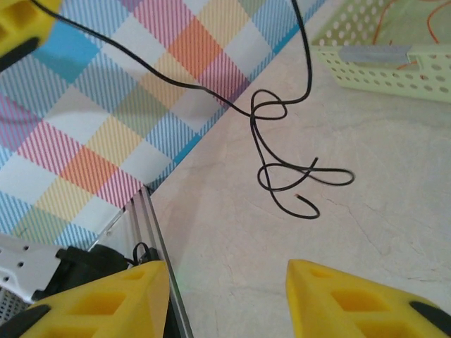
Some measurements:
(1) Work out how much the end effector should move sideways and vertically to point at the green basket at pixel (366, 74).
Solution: 16.8 centimeters to the right; 3.1 centimeters up
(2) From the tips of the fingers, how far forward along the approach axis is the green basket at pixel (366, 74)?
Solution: 27.4 centimeters
